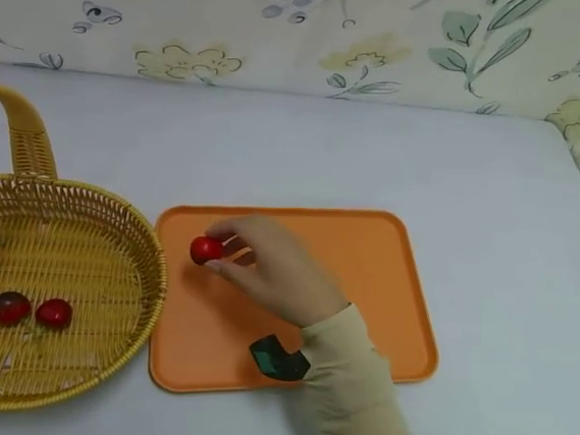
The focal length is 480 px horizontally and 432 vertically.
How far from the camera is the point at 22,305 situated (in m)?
0.439

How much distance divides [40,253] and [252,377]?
0.259 meters

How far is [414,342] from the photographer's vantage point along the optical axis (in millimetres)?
541

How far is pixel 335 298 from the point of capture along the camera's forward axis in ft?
1.331

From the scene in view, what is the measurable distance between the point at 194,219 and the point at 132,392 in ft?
0.662

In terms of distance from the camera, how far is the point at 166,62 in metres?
0.580

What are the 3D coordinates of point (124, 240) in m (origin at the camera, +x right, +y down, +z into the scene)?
(-0.178, 0.027, 0.502)

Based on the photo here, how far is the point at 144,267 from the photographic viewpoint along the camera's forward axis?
496 millimetres

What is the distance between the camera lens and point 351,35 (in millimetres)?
559

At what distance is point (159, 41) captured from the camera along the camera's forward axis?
53.9cm

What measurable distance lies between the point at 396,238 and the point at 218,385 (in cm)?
27.5

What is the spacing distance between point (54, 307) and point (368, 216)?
1.198 feet

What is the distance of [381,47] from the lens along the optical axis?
589mm

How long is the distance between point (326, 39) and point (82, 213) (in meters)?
0.358

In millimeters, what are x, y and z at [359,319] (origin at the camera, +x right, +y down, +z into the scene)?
(56, 93, 405)

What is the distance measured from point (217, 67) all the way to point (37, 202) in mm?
289

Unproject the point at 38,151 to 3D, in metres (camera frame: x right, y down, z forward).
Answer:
(-0.227, -0.066, 0.409)

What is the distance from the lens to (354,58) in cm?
60.4
